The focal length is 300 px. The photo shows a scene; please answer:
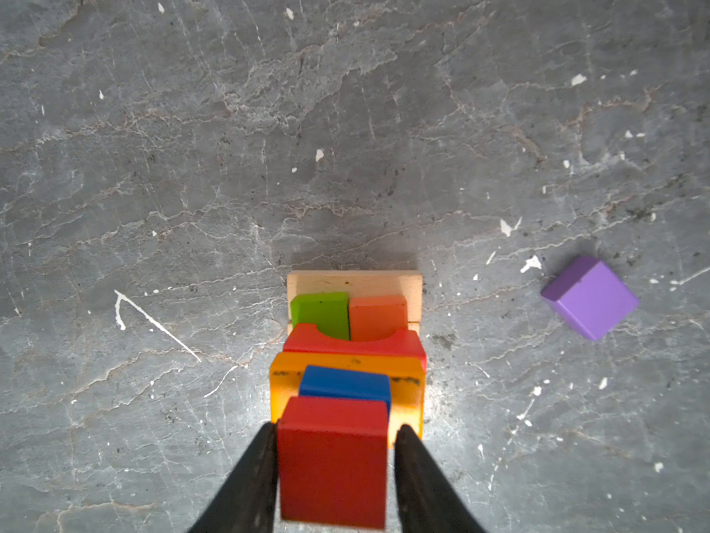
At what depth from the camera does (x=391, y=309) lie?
0.15 meters

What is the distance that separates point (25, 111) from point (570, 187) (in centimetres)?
31.9

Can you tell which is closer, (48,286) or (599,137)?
(599,137)

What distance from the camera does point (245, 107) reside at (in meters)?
0.17

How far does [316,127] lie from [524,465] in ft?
0.76

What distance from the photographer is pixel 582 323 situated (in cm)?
16.3

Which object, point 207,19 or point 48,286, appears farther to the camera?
point 48,286

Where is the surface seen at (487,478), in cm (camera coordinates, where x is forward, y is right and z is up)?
(19.5, 8.4, -12.7)

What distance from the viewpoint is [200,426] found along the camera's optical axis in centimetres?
19.7

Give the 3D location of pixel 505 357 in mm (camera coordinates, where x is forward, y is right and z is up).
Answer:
(182, 89, -51)

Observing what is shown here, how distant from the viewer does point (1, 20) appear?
0.16 meters

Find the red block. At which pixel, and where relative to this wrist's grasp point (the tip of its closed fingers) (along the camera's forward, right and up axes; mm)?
[332, 460], offset (-13, 0, 1)

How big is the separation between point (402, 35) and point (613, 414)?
236 mm

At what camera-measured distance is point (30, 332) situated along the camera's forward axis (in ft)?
0.63

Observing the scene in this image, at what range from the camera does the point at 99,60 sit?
0.16m

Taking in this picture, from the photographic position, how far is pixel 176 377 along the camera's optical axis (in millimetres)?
192

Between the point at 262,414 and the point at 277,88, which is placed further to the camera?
the point at 262,414

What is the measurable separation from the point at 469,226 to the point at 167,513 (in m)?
0.28
